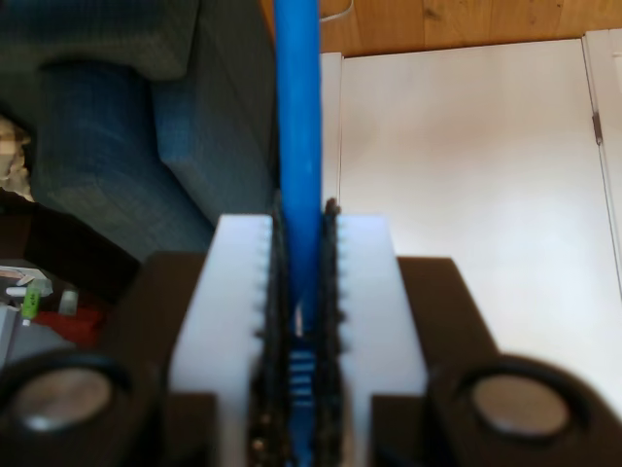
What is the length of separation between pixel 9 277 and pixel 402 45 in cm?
192.2

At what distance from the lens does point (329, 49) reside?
1.873 meters

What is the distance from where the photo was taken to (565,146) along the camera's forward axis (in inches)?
64.65

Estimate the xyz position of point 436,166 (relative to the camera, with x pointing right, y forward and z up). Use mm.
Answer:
(340, 1694, 185)

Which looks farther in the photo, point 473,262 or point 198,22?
point 473,262

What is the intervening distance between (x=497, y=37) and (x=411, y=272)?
73.79 inches

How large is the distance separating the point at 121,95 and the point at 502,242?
1.032 meters

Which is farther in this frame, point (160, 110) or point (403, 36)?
point (403, 36)

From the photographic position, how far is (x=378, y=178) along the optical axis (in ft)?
5.618

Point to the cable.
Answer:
[296,118]

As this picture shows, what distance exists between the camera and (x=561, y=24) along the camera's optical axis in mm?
1735

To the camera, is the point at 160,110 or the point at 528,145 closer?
the point at 160,110

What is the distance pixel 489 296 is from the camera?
152.9cm

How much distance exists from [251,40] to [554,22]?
90.7 cm

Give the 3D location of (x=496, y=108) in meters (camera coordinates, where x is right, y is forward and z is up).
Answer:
(0.518, 1.730, 0.357)

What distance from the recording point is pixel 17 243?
215.4 centimetres

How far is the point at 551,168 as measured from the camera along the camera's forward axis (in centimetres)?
162.6

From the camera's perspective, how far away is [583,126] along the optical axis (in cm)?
165.5
